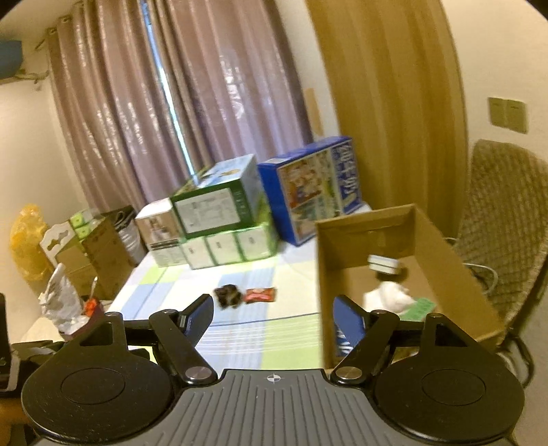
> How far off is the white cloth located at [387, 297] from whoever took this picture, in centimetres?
about 38.9 cm
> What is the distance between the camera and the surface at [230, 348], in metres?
about 0.448 m
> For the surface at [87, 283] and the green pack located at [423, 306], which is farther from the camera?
the surface at [87, 283]
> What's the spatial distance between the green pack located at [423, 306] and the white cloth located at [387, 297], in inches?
about 2.7 in
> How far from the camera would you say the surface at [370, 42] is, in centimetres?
about 57.4 cm
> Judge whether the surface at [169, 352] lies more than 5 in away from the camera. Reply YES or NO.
NO
